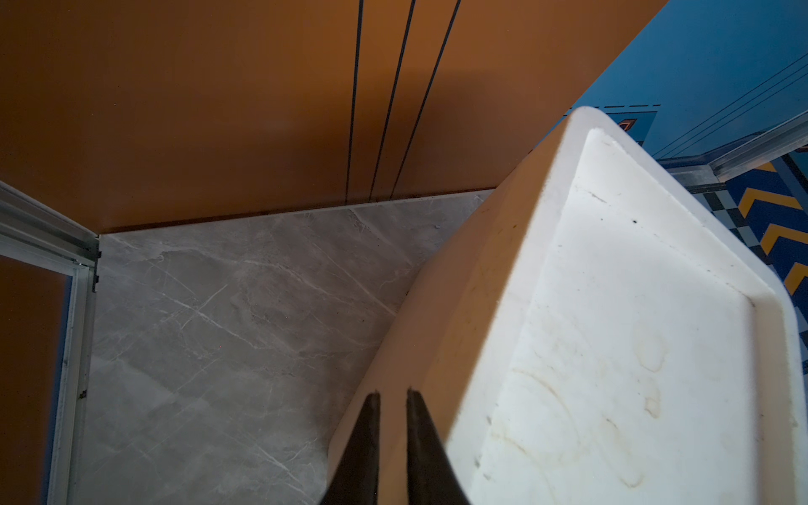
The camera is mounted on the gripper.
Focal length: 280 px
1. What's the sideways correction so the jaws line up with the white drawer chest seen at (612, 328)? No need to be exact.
For the white drawer chest seen at (612, 328): 11 cm to the right.
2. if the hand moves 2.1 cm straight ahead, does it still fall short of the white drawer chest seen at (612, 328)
Yes
